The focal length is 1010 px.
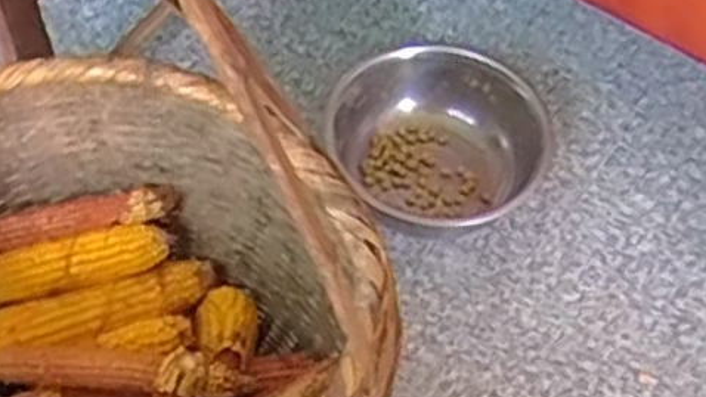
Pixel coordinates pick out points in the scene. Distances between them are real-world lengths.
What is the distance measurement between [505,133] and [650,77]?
0.23m

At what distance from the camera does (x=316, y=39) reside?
3.846 ft

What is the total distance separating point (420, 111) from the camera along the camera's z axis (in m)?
1.08

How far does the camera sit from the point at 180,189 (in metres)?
0.87

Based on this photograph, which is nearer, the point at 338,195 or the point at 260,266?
the point at 338,195

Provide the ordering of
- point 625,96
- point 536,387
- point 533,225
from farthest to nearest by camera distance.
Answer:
1. point 625,96
2. point 533,225
3. point 536,387

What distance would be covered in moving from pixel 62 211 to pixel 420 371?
0.36 meters

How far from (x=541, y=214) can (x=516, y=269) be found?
0.07m

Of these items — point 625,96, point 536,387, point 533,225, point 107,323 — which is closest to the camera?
point 107,323

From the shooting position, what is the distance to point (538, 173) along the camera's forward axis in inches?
41.47

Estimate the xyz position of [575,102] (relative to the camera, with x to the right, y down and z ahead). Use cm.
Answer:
(25.0, -10.8, 114.2)

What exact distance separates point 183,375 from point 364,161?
41.7 centimetres

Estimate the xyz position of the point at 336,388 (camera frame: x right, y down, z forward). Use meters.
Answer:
(-0.010, 0.113, 0.596)

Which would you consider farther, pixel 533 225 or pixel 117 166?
pixel 533 225

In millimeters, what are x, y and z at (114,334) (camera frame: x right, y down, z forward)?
(-197, 112, 824)

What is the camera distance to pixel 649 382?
0.96 meters

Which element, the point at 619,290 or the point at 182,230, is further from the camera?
the point at 619,290

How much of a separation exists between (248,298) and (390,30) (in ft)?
1.42

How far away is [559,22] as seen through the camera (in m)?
1.22

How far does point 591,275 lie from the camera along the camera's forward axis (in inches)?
40.22

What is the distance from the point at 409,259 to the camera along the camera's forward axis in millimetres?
1012

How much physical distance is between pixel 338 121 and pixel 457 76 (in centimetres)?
14.6

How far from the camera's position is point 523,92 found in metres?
1.05
